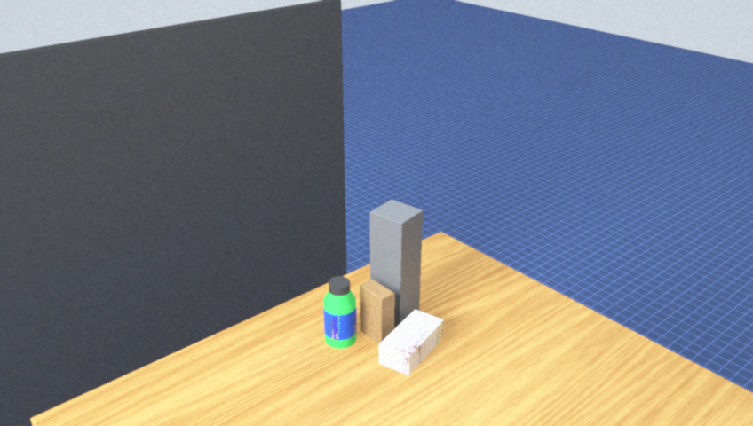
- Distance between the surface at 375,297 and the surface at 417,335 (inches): 3.1
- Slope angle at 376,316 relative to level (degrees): 90
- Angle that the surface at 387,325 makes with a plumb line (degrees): 0
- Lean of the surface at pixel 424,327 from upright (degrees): 90
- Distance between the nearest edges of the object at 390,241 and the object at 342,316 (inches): 1.5
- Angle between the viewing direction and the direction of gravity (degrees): 62
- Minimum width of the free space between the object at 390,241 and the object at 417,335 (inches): 0.3
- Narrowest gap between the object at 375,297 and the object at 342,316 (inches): 0.4
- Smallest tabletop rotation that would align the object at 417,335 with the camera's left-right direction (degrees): 57
